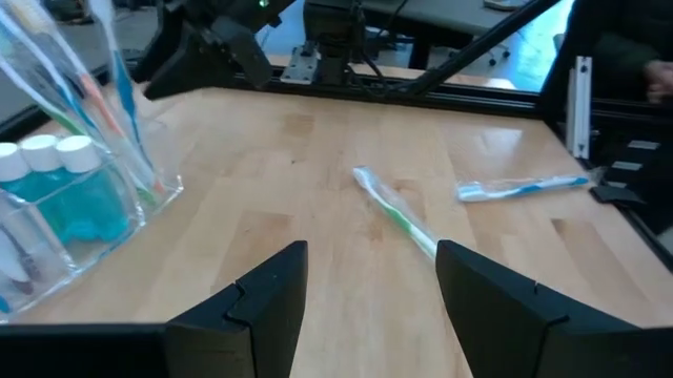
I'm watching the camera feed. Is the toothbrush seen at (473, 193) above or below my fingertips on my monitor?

Above

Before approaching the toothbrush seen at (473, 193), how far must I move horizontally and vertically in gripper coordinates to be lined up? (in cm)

Right: 14 cm and down: 8 cm

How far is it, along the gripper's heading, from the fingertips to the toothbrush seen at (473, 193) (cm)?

Roughly 27 cm

